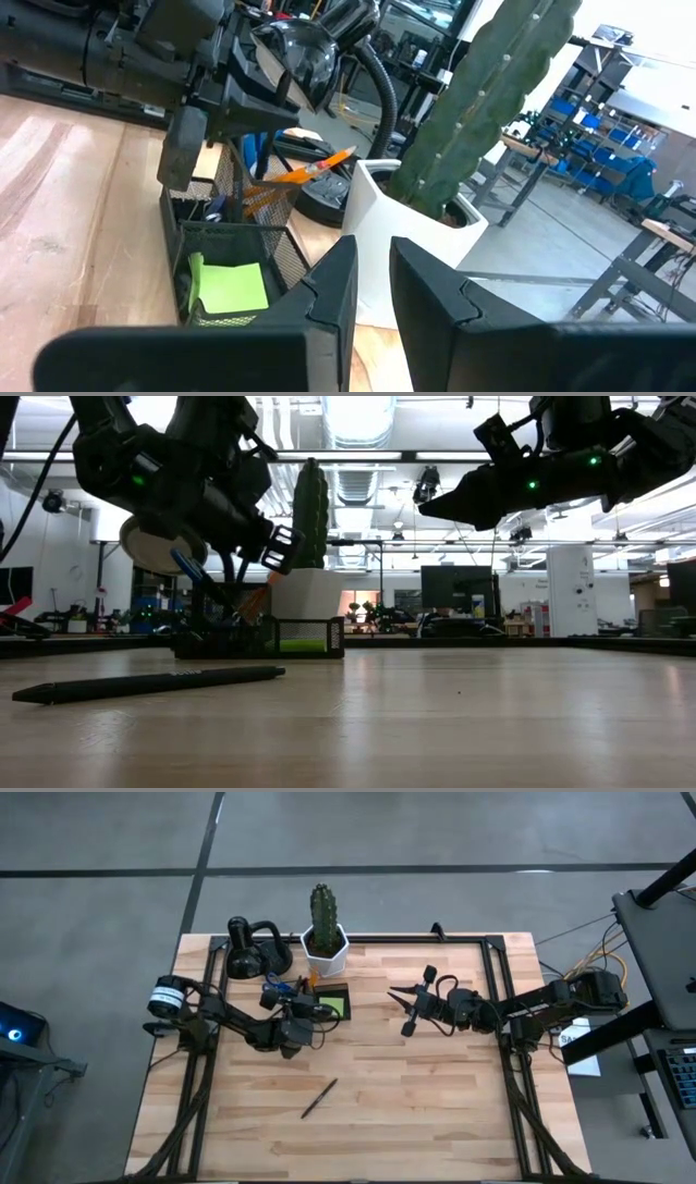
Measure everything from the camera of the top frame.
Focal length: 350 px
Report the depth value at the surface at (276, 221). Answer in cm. 35.9
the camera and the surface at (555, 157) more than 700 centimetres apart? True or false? False.
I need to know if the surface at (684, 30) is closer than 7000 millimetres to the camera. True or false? True.
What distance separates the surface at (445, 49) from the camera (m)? 4.089
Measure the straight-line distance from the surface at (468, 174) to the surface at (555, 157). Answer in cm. 334.6
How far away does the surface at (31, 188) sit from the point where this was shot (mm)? 333
